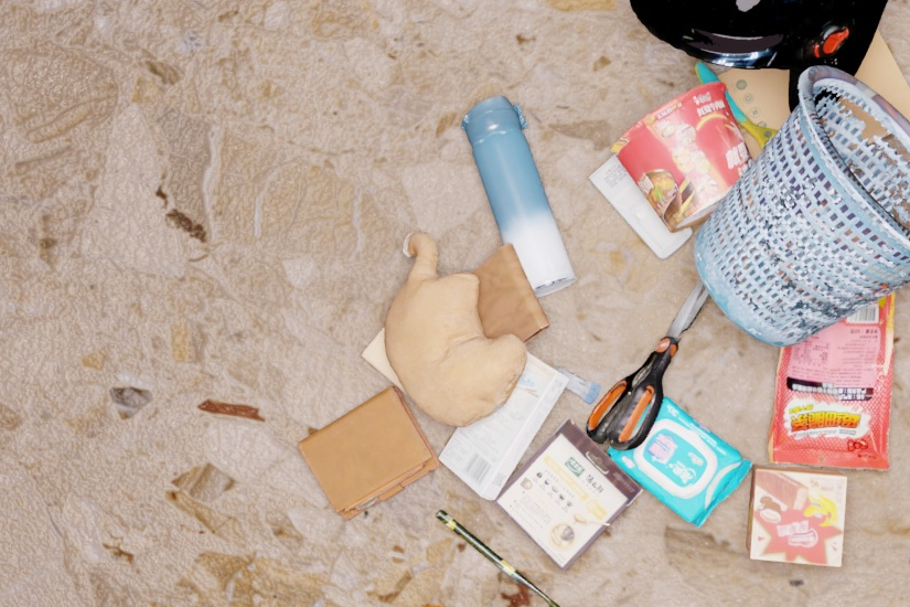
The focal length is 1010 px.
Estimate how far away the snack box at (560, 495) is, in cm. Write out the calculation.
Opposite edges: (607, 455), (528, 535)
Physical size parallel to the image plane ~ 12.2 cm
Size in the image = sqrt((607 - 528)**2 + (535 - 455)**2) = 112 px
Depth = focal length * physical size / size in the image = 1010 * 12.2 / 112 = 110.0 cm
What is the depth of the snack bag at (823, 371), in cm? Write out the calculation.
Opposite edges: (880, 298), (881, 470)
Physical size parallel to the image plane ~ 18.2 cm
Size in the image = sqrt((881 - 880)**2 + (470 - 298)**2) = 172 px
Depth = focal length * physical size / size in the image = 1010 * 18.2 / 172 = 106.9 cm
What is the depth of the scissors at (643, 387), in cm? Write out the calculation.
Opposite edges: (708, 295), (588, 436)
Physical size parallel to the image plane ~ 20.0 cm
Size in the image = sqrt((708 - 588)**2 + (436 - 295)**2) = 185 px
Depth = focal length * physical size / size in the image = 1010 * 20.0 / 185 = 109.2 cm
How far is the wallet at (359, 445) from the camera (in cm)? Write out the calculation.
Opposite edges: (319, 485), (419, 424)
Physical size parallel to the image plane ~ 13.2 cm
Size in the image = sqrt((419 - 319)**2 + (485 - 424)**2) = 117 px
Depth = focal length * physical size / size in the image = 1010 * 13.2 / 117 = 113.9 cm
